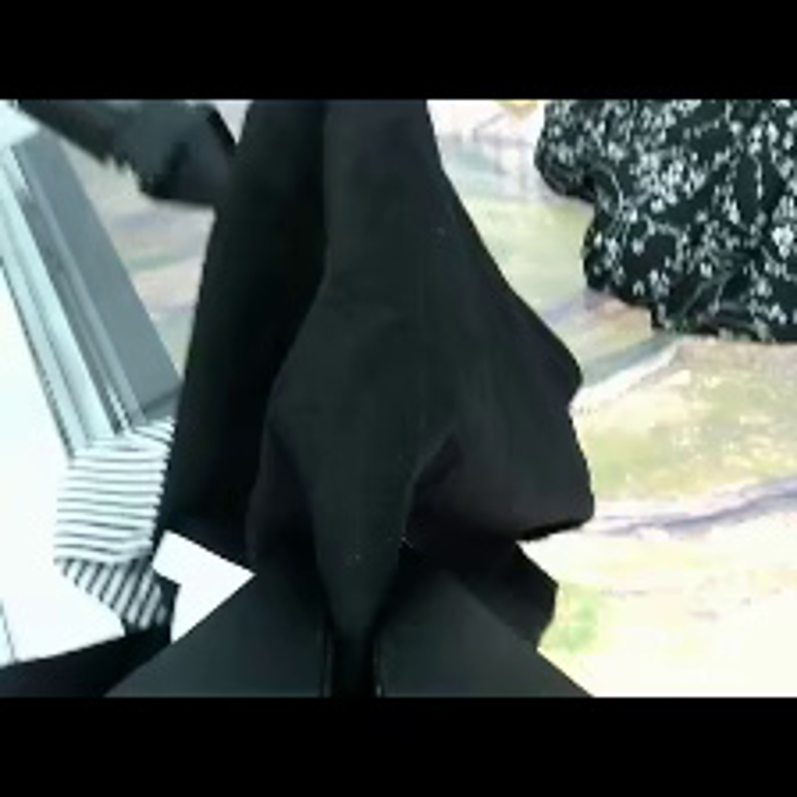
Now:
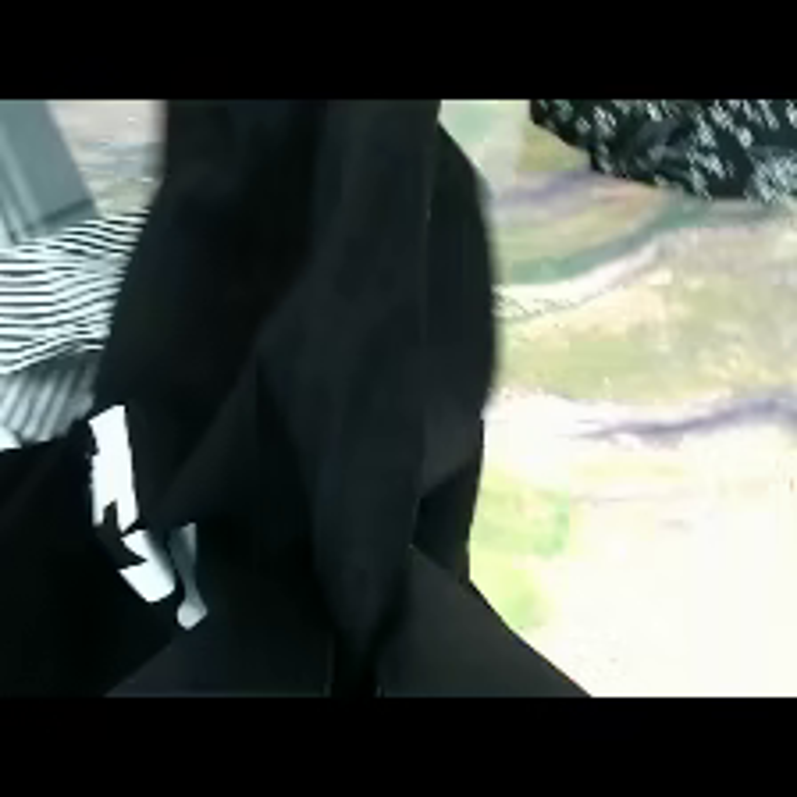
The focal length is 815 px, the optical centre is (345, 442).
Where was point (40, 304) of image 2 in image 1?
[139, 494]
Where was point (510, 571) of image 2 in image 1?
hidden
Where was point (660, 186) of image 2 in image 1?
[723, 337]
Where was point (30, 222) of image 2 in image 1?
[132, 413]
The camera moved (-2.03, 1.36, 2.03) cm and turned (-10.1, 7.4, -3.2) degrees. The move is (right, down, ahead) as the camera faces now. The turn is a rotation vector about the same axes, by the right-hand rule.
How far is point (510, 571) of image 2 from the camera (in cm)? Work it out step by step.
Same point in image 1: hidden, so can't triangulate
Estimated depth ≈ 48.1 cm
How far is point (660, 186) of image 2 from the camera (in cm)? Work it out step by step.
Same point in image 1: (723, 337)
Lens distortion: small
Corrected for the turn = (723, 337) rotated by (10.1, -7.4, 3.2) degrees = (622, 214)
Parallax in x = 622 − 660 = -38 px
Pixels from centre = 622 − 345 = 277 px
Depth = (focal length × move right − pixels from centre × move ahead) / parallax = (815 × (-2.03) − 277 × 2.03) / (-38) = (-1654.45 − 562.31) / (-38) = -2216.76 / (-38) = 58.3 cm
